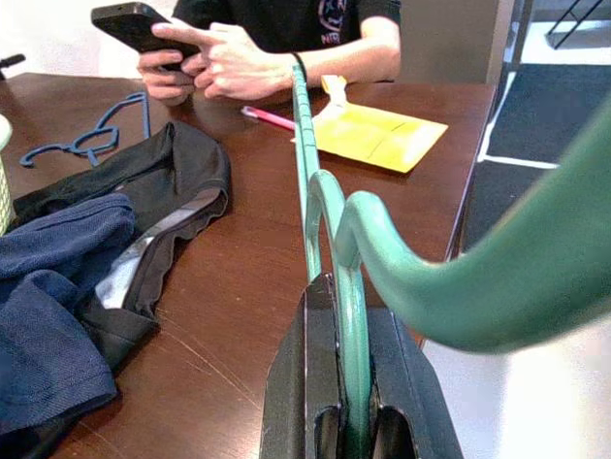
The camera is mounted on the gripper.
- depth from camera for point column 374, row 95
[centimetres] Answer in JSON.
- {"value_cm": 55.5}
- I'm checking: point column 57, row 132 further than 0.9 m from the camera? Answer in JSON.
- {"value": false}
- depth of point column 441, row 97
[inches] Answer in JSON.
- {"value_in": 20.7}
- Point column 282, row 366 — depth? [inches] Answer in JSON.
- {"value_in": 2.9}
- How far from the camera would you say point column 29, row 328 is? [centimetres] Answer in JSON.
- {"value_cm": 23.9}
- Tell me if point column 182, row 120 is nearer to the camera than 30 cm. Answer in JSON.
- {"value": false}
